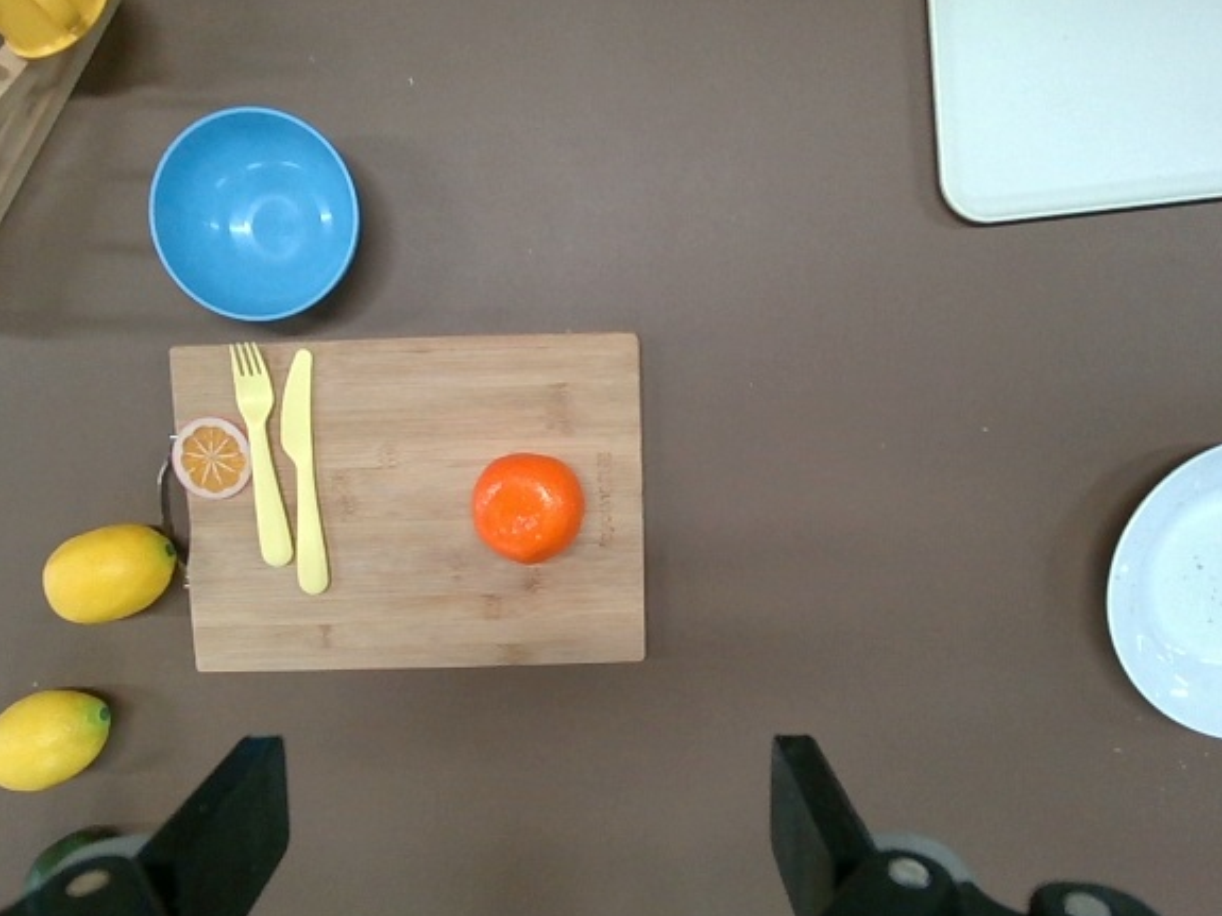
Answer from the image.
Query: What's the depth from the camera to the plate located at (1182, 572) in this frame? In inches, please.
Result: Looks like 23.6 in.
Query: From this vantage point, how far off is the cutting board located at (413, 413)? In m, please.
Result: I'd estimate 0.579 m.
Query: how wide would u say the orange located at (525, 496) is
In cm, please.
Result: The orange located at (525, 496): about 7.2 cm.
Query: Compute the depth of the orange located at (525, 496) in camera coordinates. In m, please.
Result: It's about 0.523 m away.
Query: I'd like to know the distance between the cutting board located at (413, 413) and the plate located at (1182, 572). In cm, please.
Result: It's about 57.3 cm.
